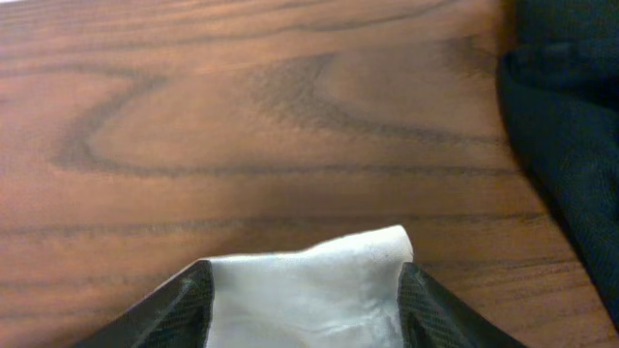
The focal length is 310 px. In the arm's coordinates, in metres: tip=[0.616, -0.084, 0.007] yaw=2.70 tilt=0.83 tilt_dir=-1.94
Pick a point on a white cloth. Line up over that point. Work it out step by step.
White cloth: at (310, 298)
Where the gripper would land: (308, 289)
Error right in the picture ≈ 0.001 m
Error up in the picture ≈ -0.003 m
Picture right, in the arm's axes = (cos(yaw), sin(yaw)) = (cos(2.70), sin(2.70)) = (-0.904, 0.427)
Picture up, in the arm's axes = (-sin(yaw), cos(yaw)) = (-0.427, -0.904)
Move = error right × picture right + error up × picture up = 0.001 × (-0.904, 0.427) + (-0.003) × (-0.427, -0.904) = (0.000, 0.003) m
New position = tip + move = (0.616, -0.084) + (0.000, 0.003) = (0.616, -0.081) m
Distance to move = √(0.000² + 0.003²) = 0.003 m
Lined up before the move (within 0.02 m)? 0.003 < 0.02, so yes
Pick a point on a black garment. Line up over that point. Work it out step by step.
Black garment: at (559, 72)
Where the gripper would land: (308, 289)
Error right in the picture ≈ 0.087 m
Error up in the picture ≈ 0.070 m
Picture right, in the arm's axes = (cos(yaw), sin(yaw)) = (cos(2.70), sin(2.70)) = (-0.904, 0.427)
Picture up, in the arm's axes = (-sin(yaw), cos(yaw)) = (-0.427, -0.904)
Move = error right × picture right + error up × picture up = 0.087 × (-0.904, 0.427) + 0.070 × (-0.427, -0.904) = (-0.109, -0.026) m
New position = tip + move = (0.616, -0.084) + (-0.109, -0.026) = (0.507, -0.110) m
Distance to move = √((-0.109)² + (-0.026)²) = 0.112 m
Lined up before the move (within 0.02 m)? 0.112 ≥ 0.02, so no
